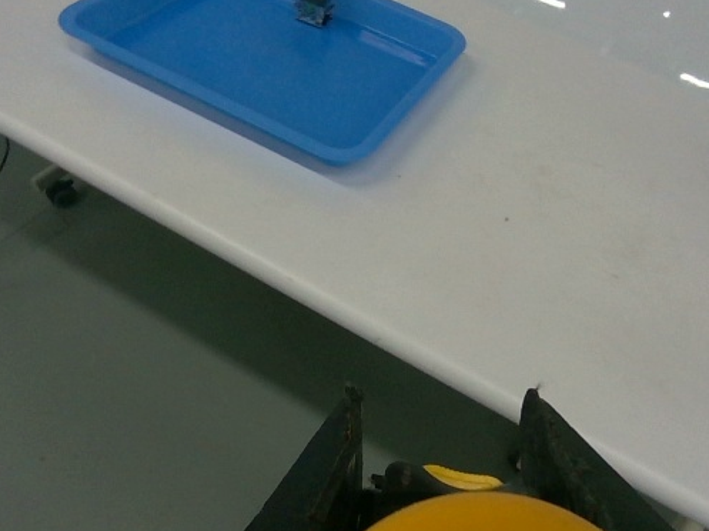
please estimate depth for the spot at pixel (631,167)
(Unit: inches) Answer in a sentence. The camera sees the spot at pixel (631,167) at a depth of 21.7in.
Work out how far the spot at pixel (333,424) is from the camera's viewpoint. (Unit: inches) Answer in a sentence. From the viewpoint of this photo, the spot at pixel (333,424) is 3.3in away.
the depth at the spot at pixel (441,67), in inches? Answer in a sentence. The spot at pixel (441,67) sits 22.1in from the camera.
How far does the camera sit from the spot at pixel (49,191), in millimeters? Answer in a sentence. The distance between the lens and the spot at pixel (49,191) is 1360mm.
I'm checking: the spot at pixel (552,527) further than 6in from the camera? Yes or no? No.
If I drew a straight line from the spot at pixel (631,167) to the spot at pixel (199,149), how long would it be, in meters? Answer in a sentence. The spot at pixel (631,167) and the spot at pixel (199,149) are 0.412m apart.
